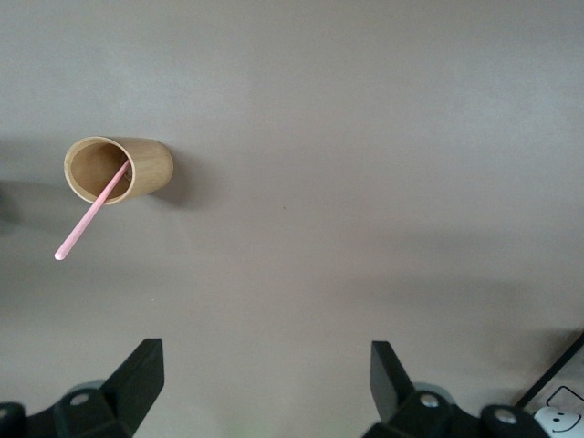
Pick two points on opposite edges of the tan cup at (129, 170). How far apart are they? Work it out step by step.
Physical size ≈ 13.6 cm
Opposite edges: (65, 170), (172, 170)
Size in the image = 172 - 65 = 107 px
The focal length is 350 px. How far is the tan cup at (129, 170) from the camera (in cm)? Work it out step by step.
Distance = focal length × physical size / size in the image = 350 × 13.6 / 107 = 44.5 cm
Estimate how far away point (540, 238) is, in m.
0.537
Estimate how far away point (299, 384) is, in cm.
59.9
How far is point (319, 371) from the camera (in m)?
0.593
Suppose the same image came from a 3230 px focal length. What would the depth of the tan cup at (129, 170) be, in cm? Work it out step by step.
Distance = focal length × physical size / size in the image = 3230 × 13.6 / 107 = 410.5 cm
